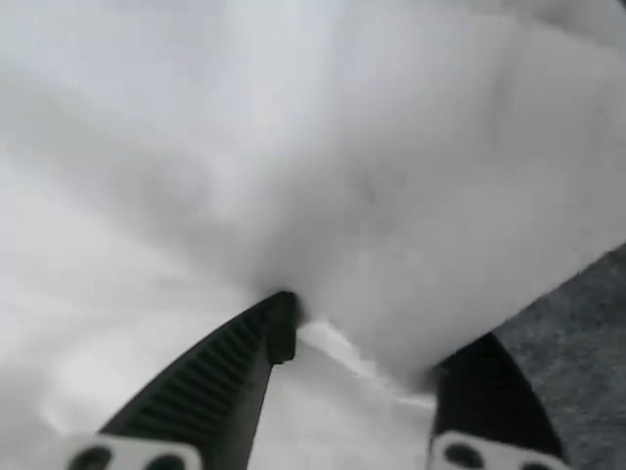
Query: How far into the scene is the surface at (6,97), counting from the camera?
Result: 8.8 centimeters.
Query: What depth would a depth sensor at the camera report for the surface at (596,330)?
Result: 12.3 centimeters.
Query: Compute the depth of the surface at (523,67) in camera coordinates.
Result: 8.6 centimeters.
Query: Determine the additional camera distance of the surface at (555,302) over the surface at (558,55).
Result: 3.3 centimeters.
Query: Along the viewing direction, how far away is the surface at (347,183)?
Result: 10.0 centimeters.
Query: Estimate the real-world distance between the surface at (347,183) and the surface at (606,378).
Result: 10.3 centimeters.
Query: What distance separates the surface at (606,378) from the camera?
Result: 13.4 centimeters.
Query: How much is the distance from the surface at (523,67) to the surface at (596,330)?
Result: 7.9 centimeters.
